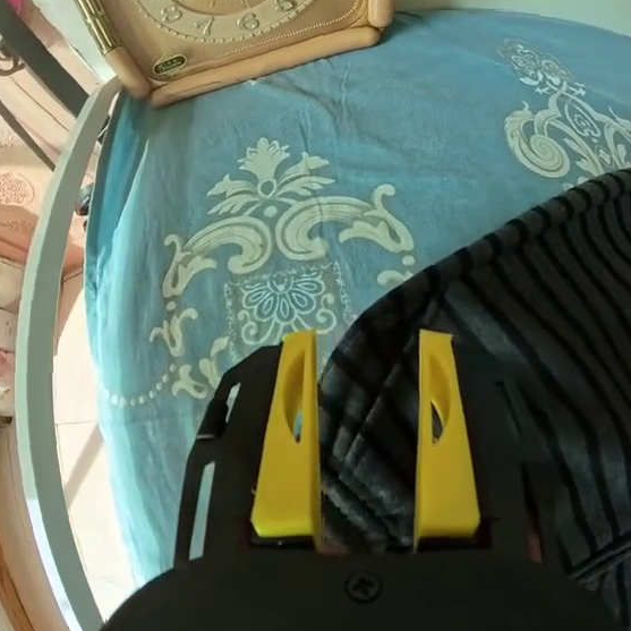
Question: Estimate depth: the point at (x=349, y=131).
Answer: I'd estimate 0.484 m.

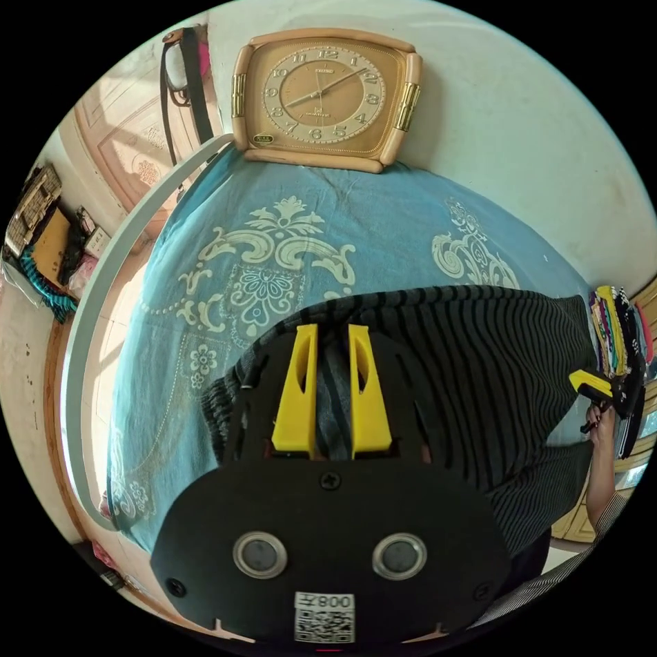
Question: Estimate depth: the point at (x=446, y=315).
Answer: I'd estimate 0.364 m.

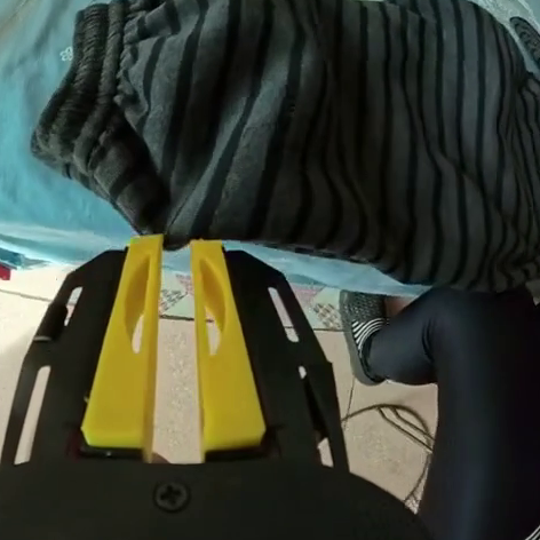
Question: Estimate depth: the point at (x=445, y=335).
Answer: I'd estimate 0.613 m.

